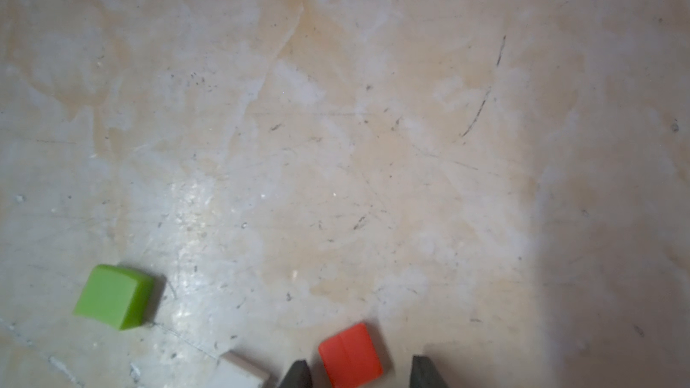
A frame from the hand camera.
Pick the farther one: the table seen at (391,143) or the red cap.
The table

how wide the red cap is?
18 millimeters

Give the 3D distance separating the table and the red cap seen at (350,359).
76 millimeters

